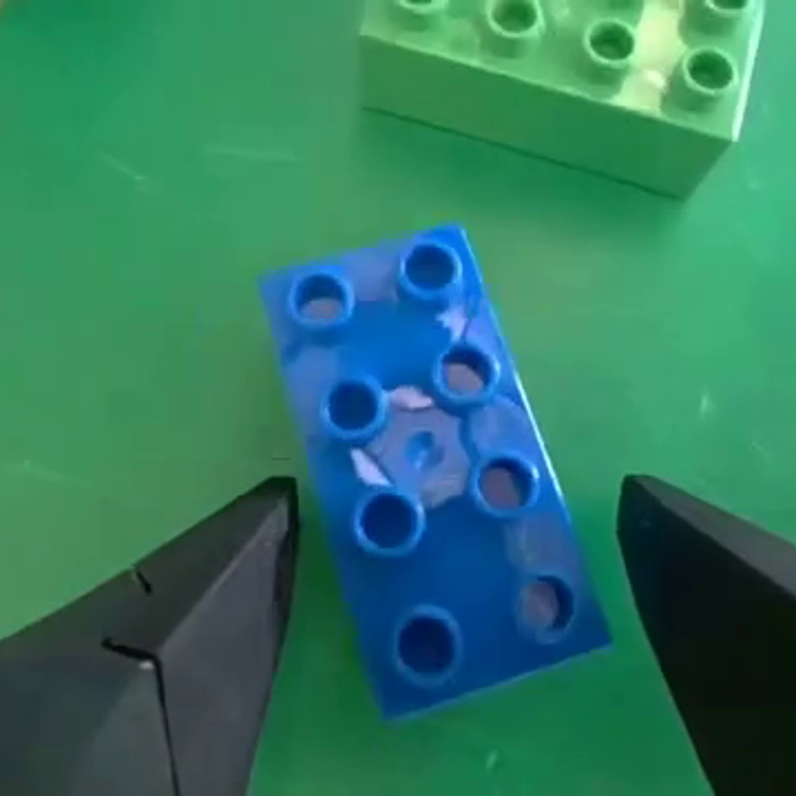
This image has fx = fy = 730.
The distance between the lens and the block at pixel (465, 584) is 3.7 inches.
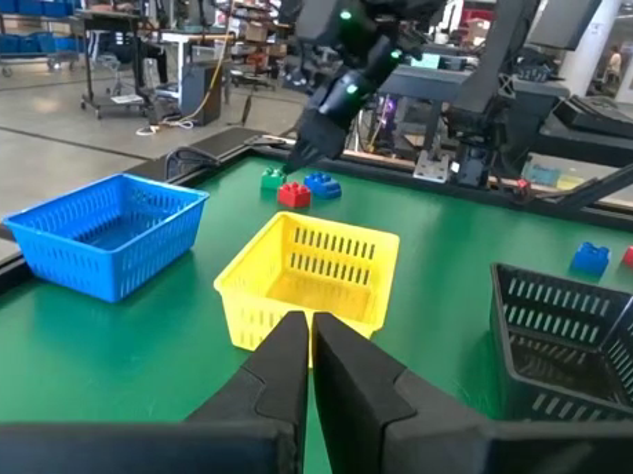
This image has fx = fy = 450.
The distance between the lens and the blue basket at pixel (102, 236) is 19.4 inches.
